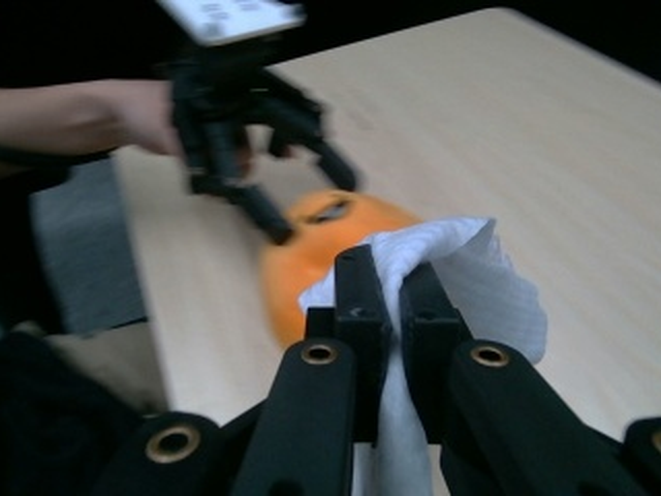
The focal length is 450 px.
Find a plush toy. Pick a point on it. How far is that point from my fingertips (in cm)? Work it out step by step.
Where the fingertips would meet: at (367, 274), depth ~ 11.2 cm
Plush toy: at (333, 215), depth ~ 26.1 cm
Ahead = object depth - fingertip depth = 26.1 - 11.2 = 14.9 cm
Right of the fingertips ~ -0.8 cm
Down from the fingertips ~ -2.5 cm
Total distance = sqrt(ahead**2 + right**2 + down**2) = sqrt(14.9**2 + (-0.8)**2 + (-2.5)**2) = 15.1 cm
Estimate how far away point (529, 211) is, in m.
0.393
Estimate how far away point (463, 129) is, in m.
0.482
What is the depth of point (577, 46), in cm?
59.1
